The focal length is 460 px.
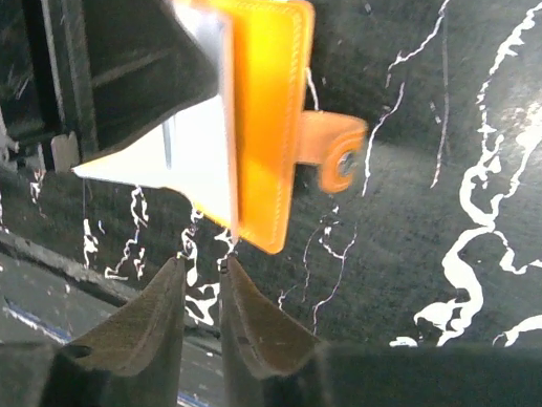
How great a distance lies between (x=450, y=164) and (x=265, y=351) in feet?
0.513

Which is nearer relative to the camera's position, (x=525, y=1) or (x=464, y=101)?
(x=525, y=1)

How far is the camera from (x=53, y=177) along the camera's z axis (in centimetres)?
28.0

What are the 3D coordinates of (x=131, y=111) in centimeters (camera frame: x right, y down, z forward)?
(-4.9, -3.2, 15.4)

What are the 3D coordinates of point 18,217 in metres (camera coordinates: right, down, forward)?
(-0.186, 0.010, 0.312)

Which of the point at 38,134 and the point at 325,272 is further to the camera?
the point at 325,272

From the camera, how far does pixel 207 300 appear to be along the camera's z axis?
29.0 cm

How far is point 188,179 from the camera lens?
230 millimetres

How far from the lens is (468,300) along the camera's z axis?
233 millimetres

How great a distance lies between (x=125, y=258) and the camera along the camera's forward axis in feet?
0.970

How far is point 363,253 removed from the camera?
0.238 meters

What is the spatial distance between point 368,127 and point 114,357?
0.536 ft

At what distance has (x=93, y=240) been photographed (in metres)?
0.297

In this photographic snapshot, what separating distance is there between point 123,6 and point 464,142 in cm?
14.3

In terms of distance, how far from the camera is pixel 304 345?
0.255 feet

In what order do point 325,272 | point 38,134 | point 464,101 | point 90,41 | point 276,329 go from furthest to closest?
point 325,272 → point 464,101 → point 90,41 → point 38,134 → point 276,329

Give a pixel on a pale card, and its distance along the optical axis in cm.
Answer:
(196, 155), 21.9 cm
